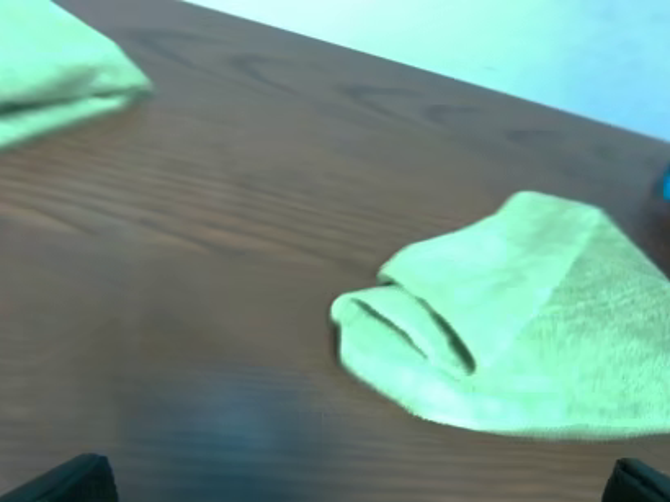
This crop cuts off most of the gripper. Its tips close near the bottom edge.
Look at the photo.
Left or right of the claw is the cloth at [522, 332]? right
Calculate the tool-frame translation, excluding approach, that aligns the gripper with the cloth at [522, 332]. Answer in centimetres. right 11 and down 11
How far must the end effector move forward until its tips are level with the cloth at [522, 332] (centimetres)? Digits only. 24
